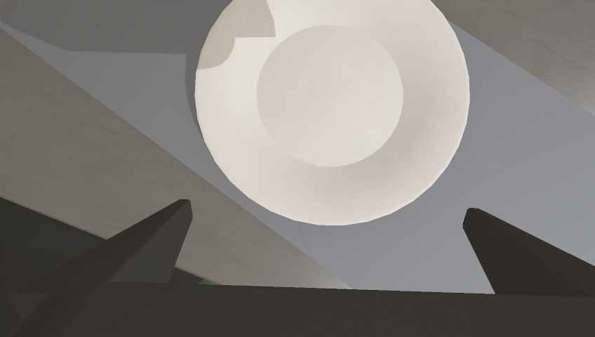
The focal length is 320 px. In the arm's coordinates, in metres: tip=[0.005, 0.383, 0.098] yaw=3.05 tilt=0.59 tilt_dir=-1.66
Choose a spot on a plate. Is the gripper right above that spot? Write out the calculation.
Plate: at (332, 104)
Where the gripper would land: (313, 207)
Error right in the image ≈ 0.014 m
Error up in the image ≈ 0.083 m
Image right, in the arm's axes = (cos(yaw), sin(yaw)) = (cos(3.05), sin(3.05)) = (-0.996, 0.091)
Image up, in the arm's axes = (-sin(yaw), cos(yaw)) = (-0.091, -0.996)
Move = error right * image right + error up * image up = 0.014 * (-0.996, 0.091) + 0.083 * (-0.091, -0.996) = (-0.021, -0.081) m
Target = tip + move = (0.005, 0.383) + (-0.021, -0.081) = (-0.016, 0.302) m
Length of the move = sqrt((-0.021)^2 + (-0.081)^2) = 0.084 m
Lined up (within 0.02 m)? 0.084 >= 0.02, so no
